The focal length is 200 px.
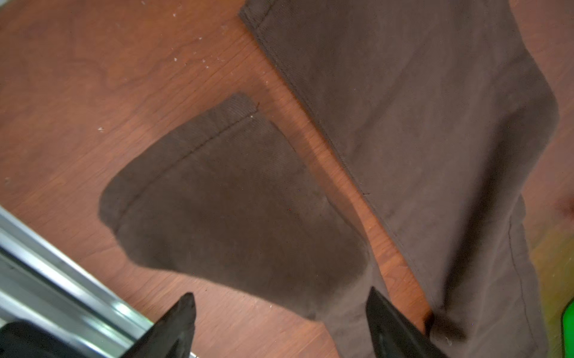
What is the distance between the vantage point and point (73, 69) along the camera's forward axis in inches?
5.05

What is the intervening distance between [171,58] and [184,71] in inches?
0.43

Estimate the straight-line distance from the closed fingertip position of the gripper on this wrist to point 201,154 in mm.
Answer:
112

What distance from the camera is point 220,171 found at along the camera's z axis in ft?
0.520

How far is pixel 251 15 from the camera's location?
0.146m

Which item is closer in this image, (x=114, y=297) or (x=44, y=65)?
(x=44, y=65)

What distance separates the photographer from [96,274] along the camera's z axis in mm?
159

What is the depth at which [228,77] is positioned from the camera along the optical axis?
0.495ft

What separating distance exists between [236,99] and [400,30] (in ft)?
0.510

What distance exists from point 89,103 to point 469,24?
0.326 m

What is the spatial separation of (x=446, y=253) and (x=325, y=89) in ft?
0.823

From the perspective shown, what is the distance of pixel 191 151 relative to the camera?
15.1 centimetres

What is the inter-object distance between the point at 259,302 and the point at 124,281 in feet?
0.387

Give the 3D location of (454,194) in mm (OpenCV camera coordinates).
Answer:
(205, 9, 238)

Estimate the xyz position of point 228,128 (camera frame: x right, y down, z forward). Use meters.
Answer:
(-0.041, -0.042, 0.156)

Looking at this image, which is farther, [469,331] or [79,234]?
[469,331]

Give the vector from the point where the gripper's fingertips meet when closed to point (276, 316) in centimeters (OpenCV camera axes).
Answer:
(-0.5, 7.6, 11.5)

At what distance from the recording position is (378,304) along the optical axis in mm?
82

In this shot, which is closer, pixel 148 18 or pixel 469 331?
pixel 148 18

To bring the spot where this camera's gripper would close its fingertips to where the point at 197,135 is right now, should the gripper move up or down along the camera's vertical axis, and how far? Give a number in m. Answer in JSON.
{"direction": "up", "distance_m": 0.086}

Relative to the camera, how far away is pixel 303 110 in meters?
0.171

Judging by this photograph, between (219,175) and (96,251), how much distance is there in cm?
10.9

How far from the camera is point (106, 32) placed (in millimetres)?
129

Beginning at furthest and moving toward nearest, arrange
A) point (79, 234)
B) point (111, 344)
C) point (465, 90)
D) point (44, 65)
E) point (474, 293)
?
point (474, 293) > point (465, 90) > point (111, 344) > point (79, 234) > point (44, 65)

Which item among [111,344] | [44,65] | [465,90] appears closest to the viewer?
[44,65]

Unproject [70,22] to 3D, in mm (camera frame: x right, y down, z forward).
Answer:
(-129, -94, 123)

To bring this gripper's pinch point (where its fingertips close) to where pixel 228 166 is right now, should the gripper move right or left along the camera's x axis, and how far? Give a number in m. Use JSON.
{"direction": "left", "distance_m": 0.042}
